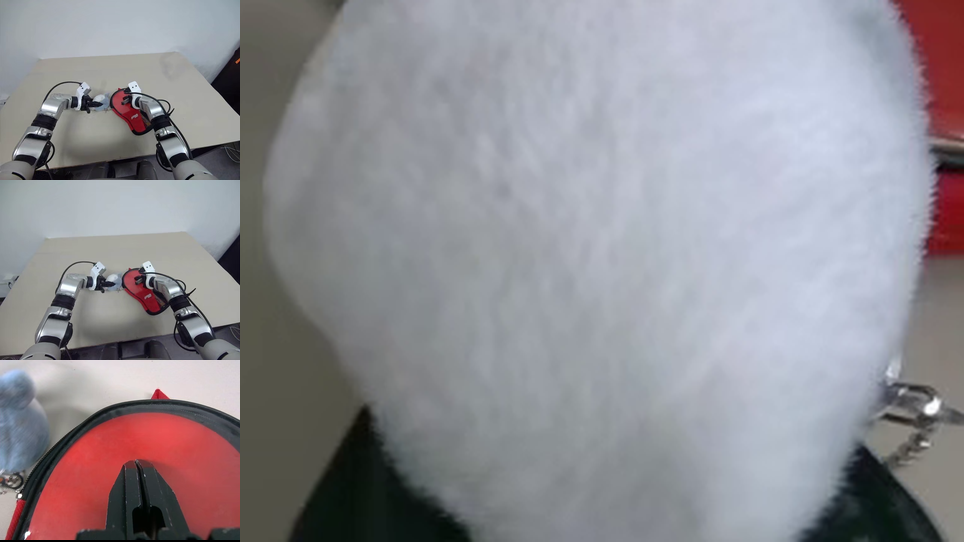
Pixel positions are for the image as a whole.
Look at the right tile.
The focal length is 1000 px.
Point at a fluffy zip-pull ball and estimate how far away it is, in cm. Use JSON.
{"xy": [606, 251], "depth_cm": 5.8}
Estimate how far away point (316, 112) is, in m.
0.069
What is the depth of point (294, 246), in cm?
6.7
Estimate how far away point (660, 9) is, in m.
0.063
